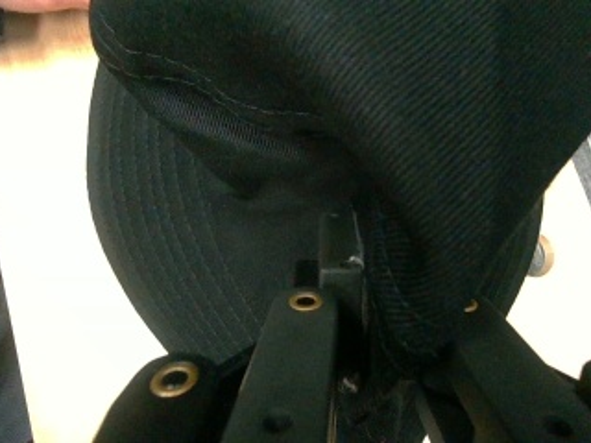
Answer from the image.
(1) Any fabric in view? Yes or no?
Solution: yes
